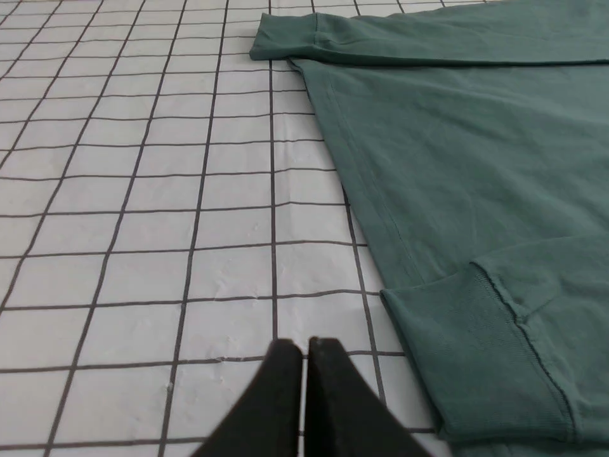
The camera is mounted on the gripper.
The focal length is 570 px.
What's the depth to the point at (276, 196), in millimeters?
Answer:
About 365 mm.
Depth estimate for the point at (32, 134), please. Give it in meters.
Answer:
The depth is 0.425 m.
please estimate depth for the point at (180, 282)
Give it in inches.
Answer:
I'd estimate 12.1 in.
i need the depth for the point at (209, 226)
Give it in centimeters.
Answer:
The point at (209, 226) sits about 34.3 cm away.
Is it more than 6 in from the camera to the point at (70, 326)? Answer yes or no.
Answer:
Yes.
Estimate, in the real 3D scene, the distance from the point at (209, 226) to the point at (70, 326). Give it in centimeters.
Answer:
It comes to 9.8 cm.
